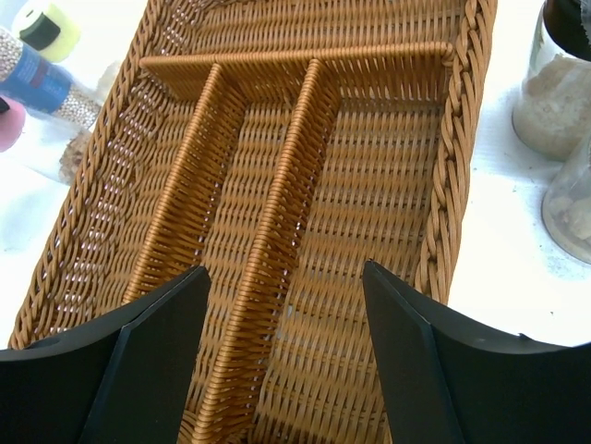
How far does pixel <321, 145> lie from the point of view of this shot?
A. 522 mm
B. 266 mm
B
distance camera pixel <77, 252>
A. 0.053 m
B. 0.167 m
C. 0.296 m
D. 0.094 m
C
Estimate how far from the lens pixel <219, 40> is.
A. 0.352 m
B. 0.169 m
A
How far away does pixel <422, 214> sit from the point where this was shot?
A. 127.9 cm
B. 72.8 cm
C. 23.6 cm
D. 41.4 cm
C
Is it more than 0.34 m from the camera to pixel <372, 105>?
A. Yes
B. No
B
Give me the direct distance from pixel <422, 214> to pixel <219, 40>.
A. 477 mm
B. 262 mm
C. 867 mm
B
